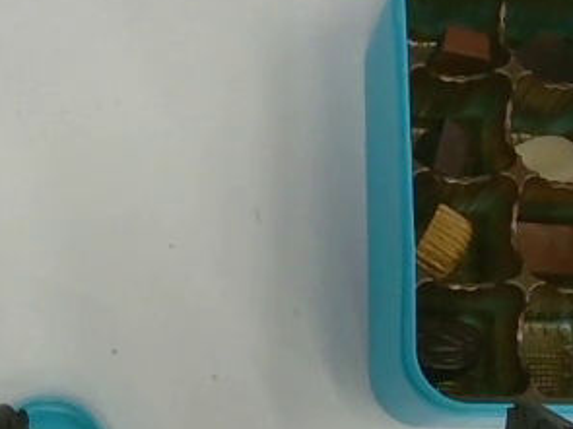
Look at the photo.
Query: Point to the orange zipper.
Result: orange zipper not found
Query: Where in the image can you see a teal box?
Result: column 385, row 177
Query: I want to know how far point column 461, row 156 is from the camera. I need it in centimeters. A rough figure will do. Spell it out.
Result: thirty-four centimetres
